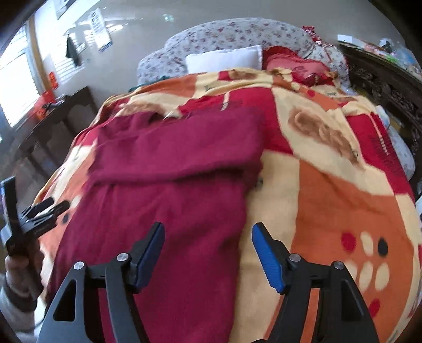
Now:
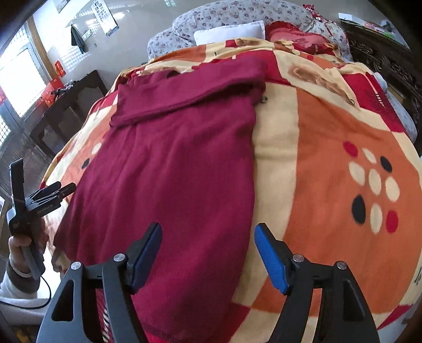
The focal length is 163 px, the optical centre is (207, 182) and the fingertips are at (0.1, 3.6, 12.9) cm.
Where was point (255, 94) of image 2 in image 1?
[249, 179]
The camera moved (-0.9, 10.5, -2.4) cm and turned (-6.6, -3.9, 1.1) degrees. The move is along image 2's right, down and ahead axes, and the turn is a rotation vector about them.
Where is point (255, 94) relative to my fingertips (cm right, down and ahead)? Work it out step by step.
In image 1: (249, 179)
Lens distortion: too large to triangulate
Depth by eye ≈ 21.3 cm
Right of the camera ≈ 7.3 cm
Down from the camera ≈ -13.4 cm
From the fingertips = (right, down, depth) − fingertips = (7.3, -13.4, 21.3) − (0.1, 3.6, 12.9) = (7.2, -17.0, 8.4) cm
Between the fingers? no
